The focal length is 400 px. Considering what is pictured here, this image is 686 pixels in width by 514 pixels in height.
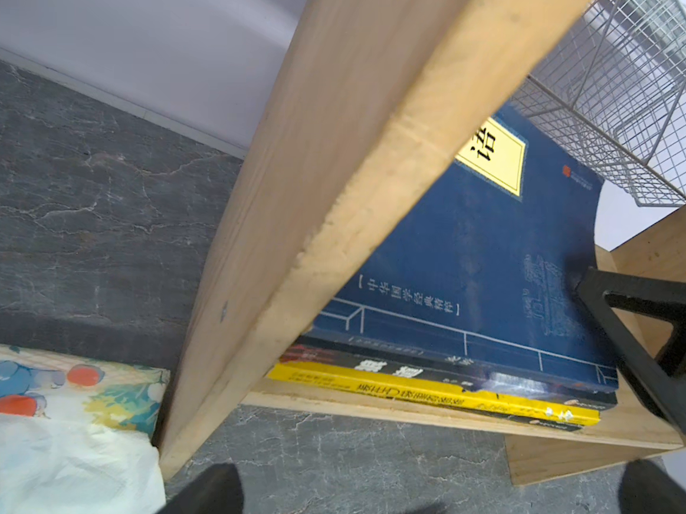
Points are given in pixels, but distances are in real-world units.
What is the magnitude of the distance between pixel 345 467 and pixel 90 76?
0.467 metres

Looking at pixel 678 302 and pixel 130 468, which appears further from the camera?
pixel 130 468

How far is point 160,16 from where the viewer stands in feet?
1.433

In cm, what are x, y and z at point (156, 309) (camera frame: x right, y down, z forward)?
(-15.9, 4.4, 39.5)

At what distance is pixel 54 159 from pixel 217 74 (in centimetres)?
17.0

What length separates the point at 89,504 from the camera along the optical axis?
0.267 m

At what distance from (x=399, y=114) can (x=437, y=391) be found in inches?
5.82

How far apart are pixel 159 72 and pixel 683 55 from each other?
568 mm

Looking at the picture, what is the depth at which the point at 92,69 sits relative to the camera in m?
0.483

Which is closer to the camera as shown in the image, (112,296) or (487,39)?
(487,39)

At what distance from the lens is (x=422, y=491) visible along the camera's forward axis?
0.407 meters

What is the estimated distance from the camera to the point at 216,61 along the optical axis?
46.6 cm

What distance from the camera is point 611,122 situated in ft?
1.475

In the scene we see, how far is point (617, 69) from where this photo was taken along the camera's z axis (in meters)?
0.404

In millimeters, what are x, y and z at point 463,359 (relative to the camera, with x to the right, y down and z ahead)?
(51, 40, 158)

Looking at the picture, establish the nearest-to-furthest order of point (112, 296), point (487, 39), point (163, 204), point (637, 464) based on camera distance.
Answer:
point (487, 39), point (637, 464), point (112, 296), point (163, 204)

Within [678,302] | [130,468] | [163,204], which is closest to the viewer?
[678,302]

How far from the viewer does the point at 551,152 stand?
0.720 ft

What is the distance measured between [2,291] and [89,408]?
0.450ft

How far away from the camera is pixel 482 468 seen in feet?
1.476

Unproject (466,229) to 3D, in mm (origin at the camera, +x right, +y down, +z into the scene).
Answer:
(58, -12, 177)

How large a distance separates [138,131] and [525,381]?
1.516 ft
